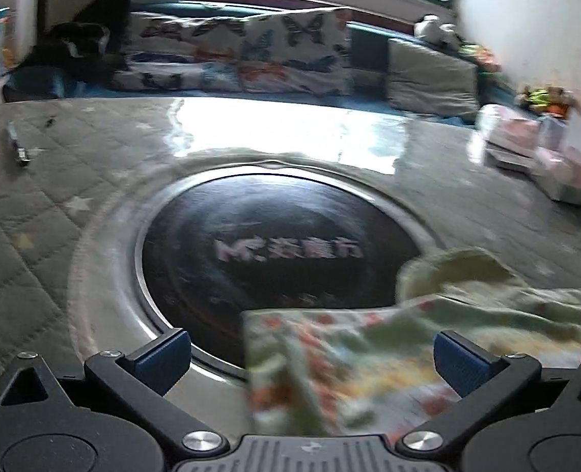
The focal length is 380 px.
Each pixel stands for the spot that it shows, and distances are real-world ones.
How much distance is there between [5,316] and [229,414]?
0.502 feet

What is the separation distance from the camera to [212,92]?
155.7 cm

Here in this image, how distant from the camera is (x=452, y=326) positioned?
0.215 meters

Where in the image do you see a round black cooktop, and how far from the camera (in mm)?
(270, 250), 284 mm

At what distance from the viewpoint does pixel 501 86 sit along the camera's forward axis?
203.4 cm

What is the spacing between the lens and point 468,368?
4.16 inches

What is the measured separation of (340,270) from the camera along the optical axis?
0.910 feet

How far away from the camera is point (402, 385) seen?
0.594ft

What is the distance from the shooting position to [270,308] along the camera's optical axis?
0.782 ft

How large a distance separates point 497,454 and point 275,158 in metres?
0.375

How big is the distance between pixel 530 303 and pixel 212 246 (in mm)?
244

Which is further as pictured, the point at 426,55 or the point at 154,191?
the point at 426,55

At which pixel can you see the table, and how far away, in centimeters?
(5, 240), 23.3 centimeters

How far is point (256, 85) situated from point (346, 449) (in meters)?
1.776

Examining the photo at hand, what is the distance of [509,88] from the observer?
6.508 feet

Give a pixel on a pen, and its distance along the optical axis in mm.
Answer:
(18,145), 330 mm

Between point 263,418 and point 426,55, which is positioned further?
point 426,55

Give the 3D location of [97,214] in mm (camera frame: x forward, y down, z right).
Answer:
(277, -18, -156)

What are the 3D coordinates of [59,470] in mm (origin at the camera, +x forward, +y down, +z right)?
(44, 38, -38)

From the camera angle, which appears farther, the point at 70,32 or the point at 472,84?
the point at 472,84
